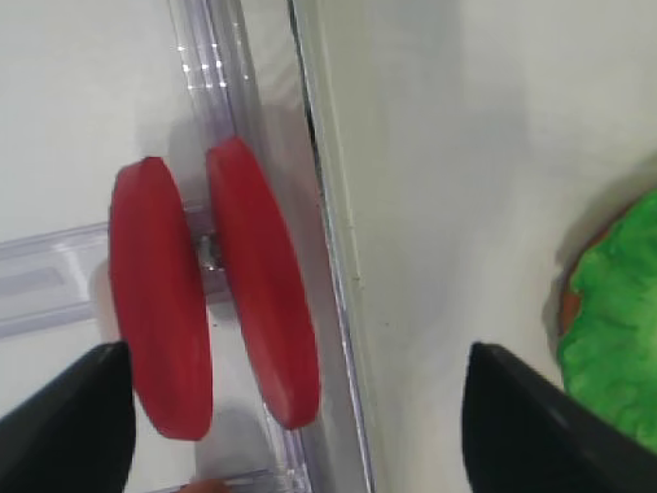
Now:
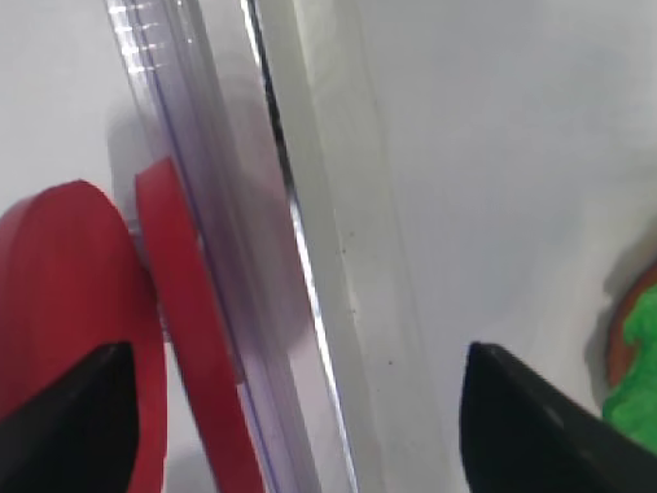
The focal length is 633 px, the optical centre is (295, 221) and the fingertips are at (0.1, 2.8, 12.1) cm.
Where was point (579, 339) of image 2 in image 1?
[537, 304]
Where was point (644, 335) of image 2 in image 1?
[586, 287]
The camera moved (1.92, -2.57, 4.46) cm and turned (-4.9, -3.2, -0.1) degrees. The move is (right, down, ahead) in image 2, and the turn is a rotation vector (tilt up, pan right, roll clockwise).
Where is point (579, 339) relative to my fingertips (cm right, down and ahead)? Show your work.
In image 1: (537, 304)
Lens distortion: small
Corrected for the turn = (537, 304) rotated by (4.9, 3.2, 0.1) degrees = (576, 251)
Parallax in y = 251 − 339 = -88 px
Pixels from centre = 251 − 221 = 30 px
Depth = (focal length × move down − pixels from centre × move ahead) / parallax = (633 × (-2.57) − 30 × 4.46) / (-88) = (-1626.81 − 133.8) / (-88) = -1760.61 / (-88) = 20.0 cm
Right of the camera = (x − centre x) × depth / focal length = (579 − 295) × 20.0 / 633 = 9.0 cm
Down from the camera = (y − centre y) × depth / focal length = (339 − 221) × 20.0 / 633 = 3.7 cm
Offset = (right, down, depth) − fingertips = (9.0, 3.7, 20.0) − (0.1, 2.8, 12.1) = (8.9, 0.9, 7.9) cm
Between the fingers? no
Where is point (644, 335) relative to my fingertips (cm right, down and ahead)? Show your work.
In image 1: (586, 287)
Lens distortion: small
Corrected for the turn = (586, 287) rotated by (4.9, 3.2, 0.1) degrees = (628, 234)
Parallax in y = 234 − 335 = -101 px
Pixels from centre = 234 − 221 = 13 px
Depth = (focal length × move down − pixels from centre × move ahead) / parallax = (633 × (-2.57) − 13 × 4.46) / (-101) = (-1626.81 − 57.98) / (-101) = -1684.79 / (-101) = 16.7 cm
Right of the camera = (x − centre x) × depth / focal length = (644 − 295) × 16.7 / 633 = 9.2 cm
Down from the camera = (y − centre y) × depth / focal length = (335 − 221) × 16.7 / 633 = 3.0 cm
Offset = (right, down, depth) − fingertips = (9.2, 3.0, 16.7) − (0.1, 2.8, 12.1) = (9.1, 0.2, 4.6) cm
Between the fingers? no
